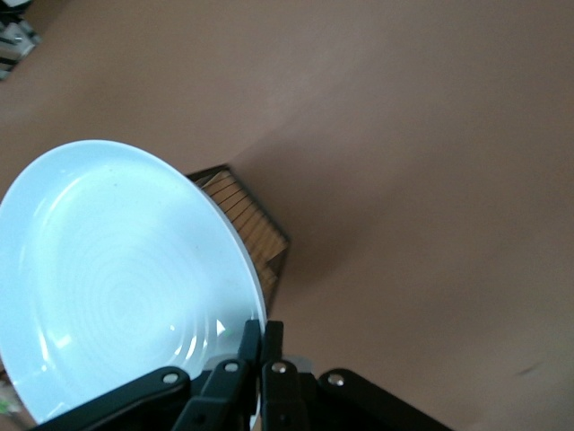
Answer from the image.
Input: Find the real distance, not the image one, between the plate located at (117, 279) and point (352, 32). Use a full sentence.
Output: Measured point to point, the plate located at (117, 279) and point (352, 32) are 44.9 centimeters apart.
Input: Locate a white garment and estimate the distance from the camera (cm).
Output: This photo doesn't show any white garment.
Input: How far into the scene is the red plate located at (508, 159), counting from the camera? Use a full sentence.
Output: I don't see the red plate anywhere in the frame.
Input: For my depth test, please say which of point (135, 364) and point (354, 170) is the farther object. Use a full sentence.
Output: Of point (135, 364) and point (354, 170), the one farther from the camera is point (354, 170).
